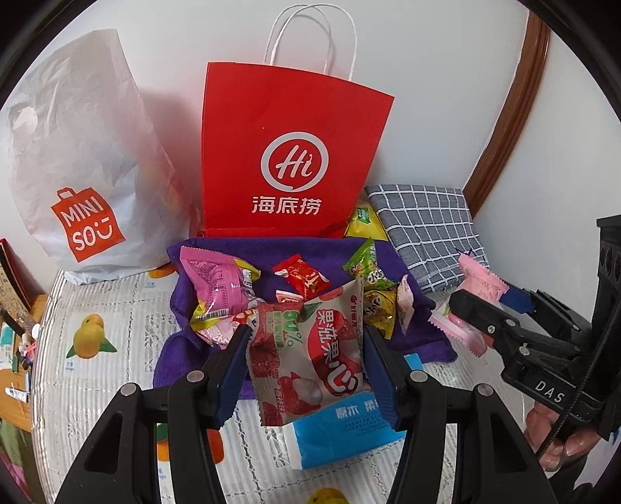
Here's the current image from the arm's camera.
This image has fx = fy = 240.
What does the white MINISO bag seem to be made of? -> Thin plastic
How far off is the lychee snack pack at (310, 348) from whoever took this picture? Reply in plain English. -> I'd estimate 10.3 cm.
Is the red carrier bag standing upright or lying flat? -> Standing upright
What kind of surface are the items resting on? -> They are on a table covered with a light cloth printed with fruit.
